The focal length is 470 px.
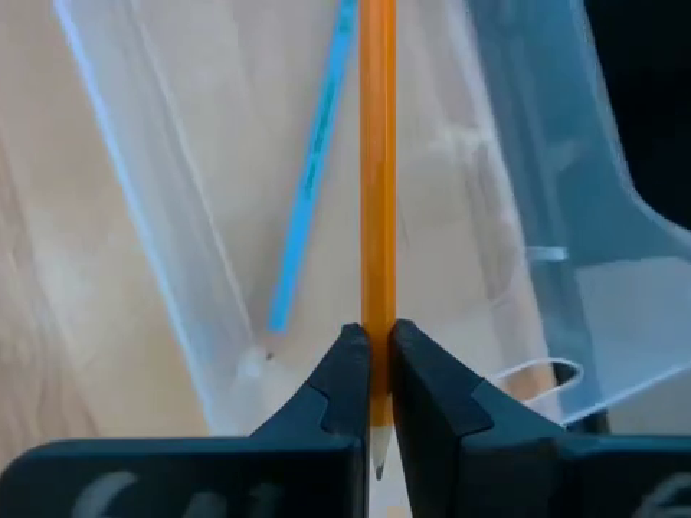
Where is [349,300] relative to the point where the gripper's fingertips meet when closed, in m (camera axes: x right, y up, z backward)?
(-0.006, 0.004, -0.072)

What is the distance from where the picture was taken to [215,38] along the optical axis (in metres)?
0.167

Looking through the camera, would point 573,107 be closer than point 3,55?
No

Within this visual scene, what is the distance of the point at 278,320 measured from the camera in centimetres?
17.5

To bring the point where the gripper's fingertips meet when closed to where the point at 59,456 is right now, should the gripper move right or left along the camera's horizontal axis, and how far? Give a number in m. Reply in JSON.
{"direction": "left", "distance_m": 0.030}

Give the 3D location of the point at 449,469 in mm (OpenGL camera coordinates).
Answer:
(14, -28, -62)

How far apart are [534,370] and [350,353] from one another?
0.450 feet

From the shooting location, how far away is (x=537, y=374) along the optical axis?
7.76 inches

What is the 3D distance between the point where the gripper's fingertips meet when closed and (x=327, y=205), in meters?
0.081

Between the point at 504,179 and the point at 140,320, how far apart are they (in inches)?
5.96

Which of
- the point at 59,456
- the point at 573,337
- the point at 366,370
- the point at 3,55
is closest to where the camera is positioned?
the point at 59,456

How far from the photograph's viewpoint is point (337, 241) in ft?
0.587

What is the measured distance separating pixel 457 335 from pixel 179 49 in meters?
0.151

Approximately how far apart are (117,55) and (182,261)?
75 mm

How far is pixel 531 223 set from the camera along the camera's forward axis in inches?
7.73

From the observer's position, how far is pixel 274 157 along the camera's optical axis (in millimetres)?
173

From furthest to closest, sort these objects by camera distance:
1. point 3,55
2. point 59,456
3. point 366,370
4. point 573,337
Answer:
point 573,337 → point 3,55 → point 366,370 → point 59,456

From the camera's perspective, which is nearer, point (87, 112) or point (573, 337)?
point (87, 112)

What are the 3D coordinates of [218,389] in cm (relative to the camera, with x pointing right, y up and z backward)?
(-4.7, -4.8, -17.1)

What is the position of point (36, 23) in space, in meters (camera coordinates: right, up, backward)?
(-0.105, 0.080, -0.155)

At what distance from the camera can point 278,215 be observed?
174 millimetres

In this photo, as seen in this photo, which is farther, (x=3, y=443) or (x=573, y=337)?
(x=573, y=337)

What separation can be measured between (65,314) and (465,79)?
0.571 feet

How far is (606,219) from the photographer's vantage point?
208 millimetres

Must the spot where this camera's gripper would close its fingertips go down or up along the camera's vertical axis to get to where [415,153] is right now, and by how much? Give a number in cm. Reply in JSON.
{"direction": "up", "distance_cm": 6.2}

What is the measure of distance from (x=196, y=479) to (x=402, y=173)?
16.0cm

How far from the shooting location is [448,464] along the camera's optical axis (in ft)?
0.205
